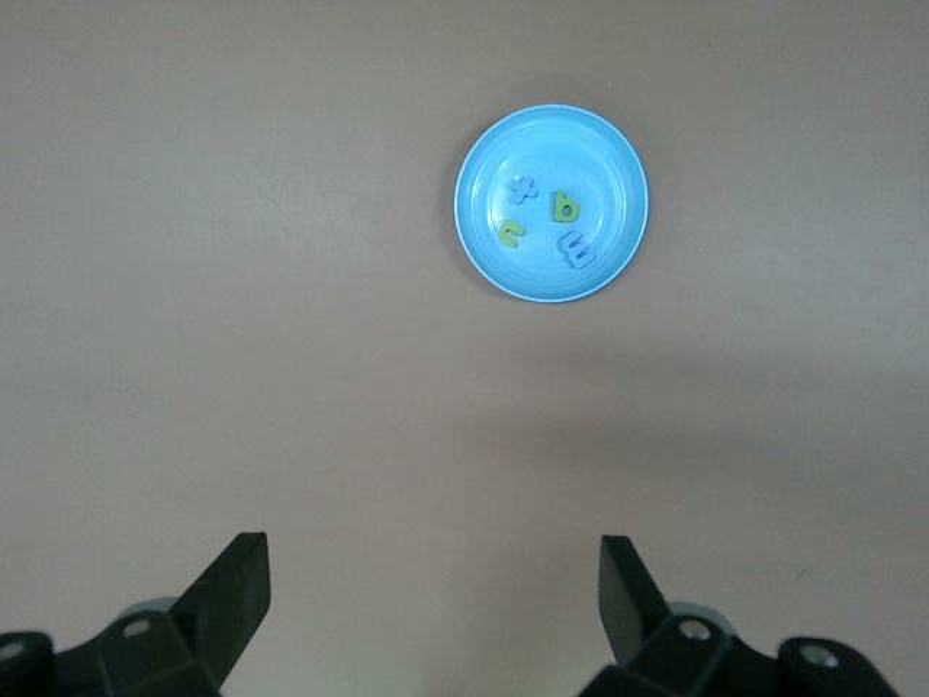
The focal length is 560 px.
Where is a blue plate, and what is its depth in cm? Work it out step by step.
Location: (553, 189)
Opposite edges: (550, 105), (550, 301)
Size in pixels = 301 - 105 = 196 px
True size: about 19.8 cm
Depth = focal length * true size / size in pixels = 560 * 19.8 / 196 = 56.6 cm
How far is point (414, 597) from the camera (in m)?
0.667
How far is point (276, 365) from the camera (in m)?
0.628
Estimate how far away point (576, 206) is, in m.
0.597
